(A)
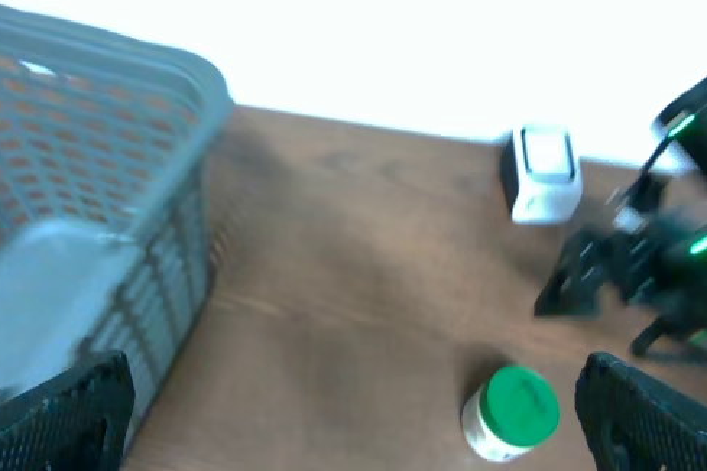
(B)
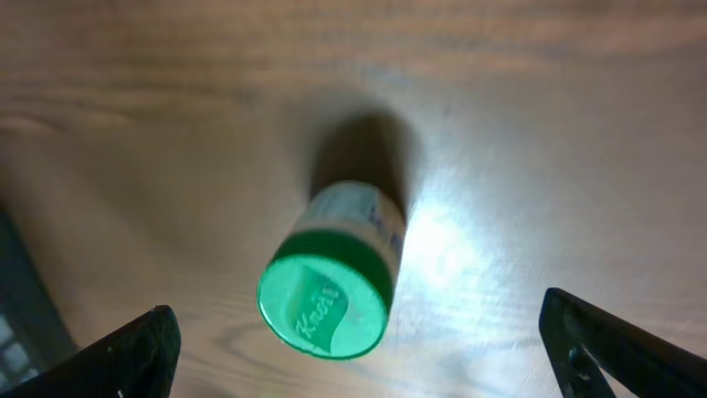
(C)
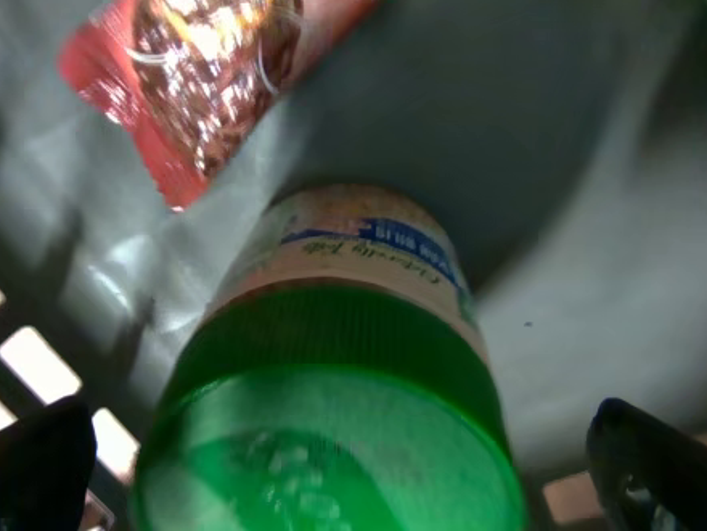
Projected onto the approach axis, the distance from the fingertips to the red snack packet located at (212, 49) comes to 2.3 inches.
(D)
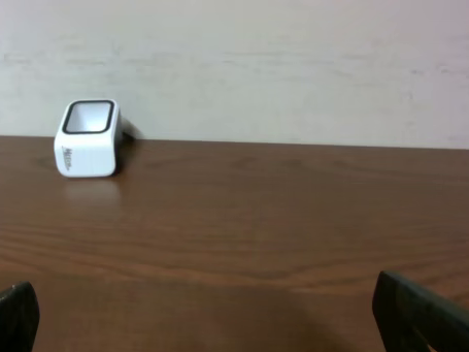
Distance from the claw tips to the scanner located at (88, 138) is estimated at 16.4 inches.
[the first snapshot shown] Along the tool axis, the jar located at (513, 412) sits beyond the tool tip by 8.7 inches.
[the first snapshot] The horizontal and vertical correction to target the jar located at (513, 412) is 5.6 inches to the right and 10.5 inches down.
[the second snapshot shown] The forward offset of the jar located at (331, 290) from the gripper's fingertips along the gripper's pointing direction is 2.2 inches.
